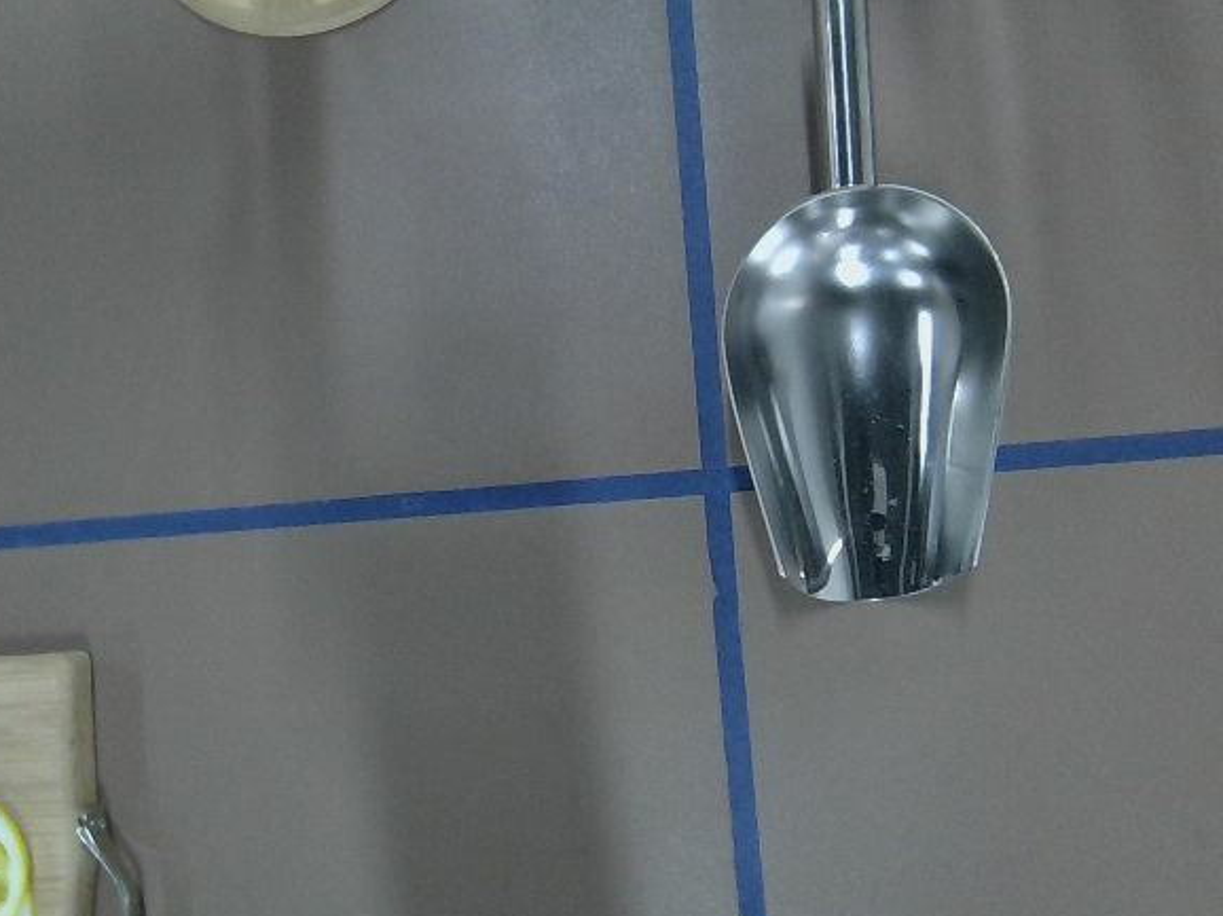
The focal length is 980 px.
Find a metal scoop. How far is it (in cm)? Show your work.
Location: (868, 312)
Opposite edges: (731, 291), (1006, 291)
Span in the image = 1006 - 731 = 275 px
True span ≈ 9.3 cm
Distance = focal length * true span / span in the image = 980 * 9.3 / 275 = 33.1 cm
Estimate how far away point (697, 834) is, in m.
0.372
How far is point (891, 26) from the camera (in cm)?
37.9
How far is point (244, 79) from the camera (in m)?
0.412
